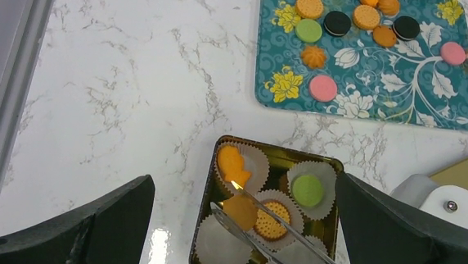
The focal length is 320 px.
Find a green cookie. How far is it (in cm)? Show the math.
Position in the image: (306, 189)
Endpoints: (300, 176), (315, 206)
Size in the image = √((315 - 300)² + (206 - 176)²) = 34 px
Real size ≈ 4.4 cm
Distance = focal length · real size / size in the image = 320 · 4.4 / 34 = 41.4 cm
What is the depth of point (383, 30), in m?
0.55
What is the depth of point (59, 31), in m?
0.48
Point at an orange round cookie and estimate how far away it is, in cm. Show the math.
Position in the image: (308, 6)
Endpoints: (295, 6), (323, 6)
Size in the image = 323 - 295 = 28 px
Real size ≈ 4.8 cm
Distance = focal length · real size / size in the image = 320 · 4.8 / 28 = 54.9 cm
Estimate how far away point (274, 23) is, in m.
0.53
